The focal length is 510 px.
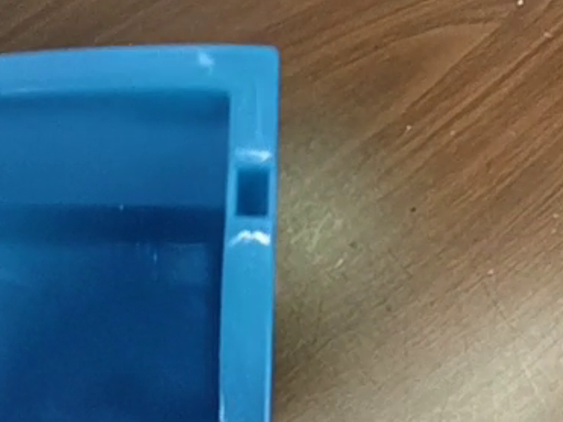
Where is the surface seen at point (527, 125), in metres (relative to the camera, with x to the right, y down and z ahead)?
(0.127, -0.046, 0.243)

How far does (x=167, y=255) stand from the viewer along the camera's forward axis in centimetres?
21.5

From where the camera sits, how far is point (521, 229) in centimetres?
22.9

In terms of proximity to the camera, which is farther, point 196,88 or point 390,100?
point 390,100

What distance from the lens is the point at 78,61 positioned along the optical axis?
4.58 inches

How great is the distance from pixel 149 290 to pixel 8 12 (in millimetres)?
176

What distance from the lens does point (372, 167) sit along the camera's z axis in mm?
232

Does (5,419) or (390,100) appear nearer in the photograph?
(5,419)

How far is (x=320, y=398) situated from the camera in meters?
0.21

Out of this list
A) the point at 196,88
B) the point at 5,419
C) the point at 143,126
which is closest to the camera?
the point at 196,88

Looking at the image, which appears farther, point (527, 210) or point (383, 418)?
point (527, 210)

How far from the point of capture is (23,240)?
21.3cm

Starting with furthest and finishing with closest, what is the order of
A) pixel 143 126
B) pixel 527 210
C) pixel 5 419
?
1. pixel 527 210
2. pixel 5 419
3. pixel 143 126

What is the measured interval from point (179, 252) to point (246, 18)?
12.2 cm

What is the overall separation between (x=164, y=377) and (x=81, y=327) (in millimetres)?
43

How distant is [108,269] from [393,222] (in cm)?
12.8

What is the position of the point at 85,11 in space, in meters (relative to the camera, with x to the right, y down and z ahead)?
(-0.103, -0.106, 0.244)

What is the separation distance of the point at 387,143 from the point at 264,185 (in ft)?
0.45

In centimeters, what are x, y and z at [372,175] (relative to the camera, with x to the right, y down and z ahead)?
(4.2, -1.6, 23.1)

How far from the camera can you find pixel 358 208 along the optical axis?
8.95 inches

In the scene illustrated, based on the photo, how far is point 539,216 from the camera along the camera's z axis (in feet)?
0.76

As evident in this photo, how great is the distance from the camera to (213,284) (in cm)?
21.3
